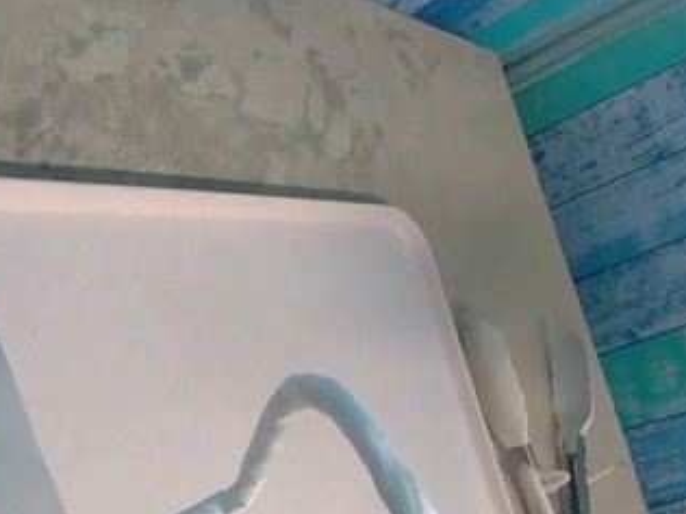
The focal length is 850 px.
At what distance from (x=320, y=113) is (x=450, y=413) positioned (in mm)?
213

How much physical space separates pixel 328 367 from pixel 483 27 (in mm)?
459

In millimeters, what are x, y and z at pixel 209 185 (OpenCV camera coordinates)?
(-68, -37, 459)

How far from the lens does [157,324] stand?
1.303ft

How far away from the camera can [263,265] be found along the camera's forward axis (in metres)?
0.466

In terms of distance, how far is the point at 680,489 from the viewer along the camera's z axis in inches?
31.02

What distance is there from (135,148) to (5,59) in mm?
67

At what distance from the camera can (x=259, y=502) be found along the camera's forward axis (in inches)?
15.84

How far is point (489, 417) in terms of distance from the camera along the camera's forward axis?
0.588m

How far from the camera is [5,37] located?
39.5 cm

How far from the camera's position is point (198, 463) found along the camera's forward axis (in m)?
0.385

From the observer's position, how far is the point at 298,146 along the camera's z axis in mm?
533

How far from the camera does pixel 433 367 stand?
1.819ft

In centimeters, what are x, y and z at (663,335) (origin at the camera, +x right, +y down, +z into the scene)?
(31.4, 7.6, 79.9)

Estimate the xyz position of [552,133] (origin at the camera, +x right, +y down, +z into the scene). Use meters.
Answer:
(0.220, -0.130, 0.878)

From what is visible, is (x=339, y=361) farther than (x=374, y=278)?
No

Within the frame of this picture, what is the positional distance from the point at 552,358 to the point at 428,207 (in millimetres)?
183

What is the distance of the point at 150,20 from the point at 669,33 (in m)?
0.540

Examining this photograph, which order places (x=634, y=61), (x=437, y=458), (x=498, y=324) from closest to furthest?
1. (x=437, y=458)
2. (x=498, y=324)
3. (x=634, y=61)

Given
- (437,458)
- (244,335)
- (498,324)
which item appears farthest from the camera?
(498,324)

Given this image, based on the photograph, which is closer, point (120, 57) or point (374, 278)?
point (120, 57)

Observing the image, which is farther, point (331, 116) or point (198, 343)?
point (331, 116)

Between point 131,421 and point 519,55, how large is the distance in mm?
635
